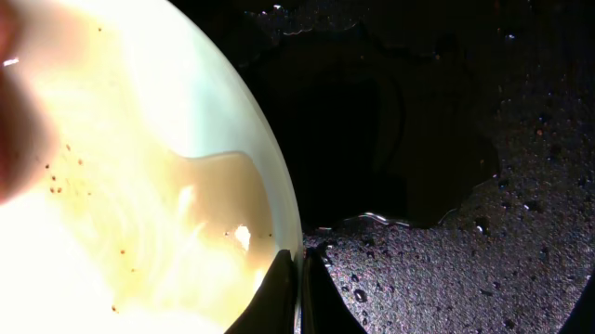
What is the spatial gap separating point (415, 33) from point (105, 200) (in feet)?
0.400

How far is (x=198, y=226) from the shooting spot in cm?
10.8

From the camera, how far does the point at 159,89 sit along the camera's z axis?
0.102m

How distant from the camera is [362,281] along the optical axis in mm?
108

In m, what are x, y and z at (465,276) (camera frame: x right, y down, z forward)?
(0.059, 0.038, 0.103)

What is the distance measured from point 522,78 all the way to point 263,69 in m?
0.080

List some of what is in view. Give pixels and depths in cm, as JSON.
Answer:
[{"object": "plate", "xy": [122, 186], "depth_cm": 11.0}]

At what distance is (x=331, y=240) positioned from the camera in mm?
107

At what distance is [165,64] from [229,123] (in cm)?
2.9

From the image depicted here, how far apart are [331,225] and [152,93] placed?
77 millimetres

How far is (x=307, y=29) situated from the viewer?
0.315 feet

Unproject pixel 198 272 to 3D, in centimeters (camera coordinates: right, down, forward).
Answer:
(-3.5, 3.9, 11.1)

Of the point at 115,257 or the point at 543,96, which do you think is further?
the point at 115,257

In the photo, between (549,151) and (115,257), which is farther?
(115,257)

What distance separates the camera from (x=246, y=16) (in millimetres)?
97

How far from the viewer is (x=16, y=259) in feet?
0.394

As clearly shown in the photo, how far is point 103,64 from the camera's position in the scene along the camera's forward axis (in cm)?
10.3
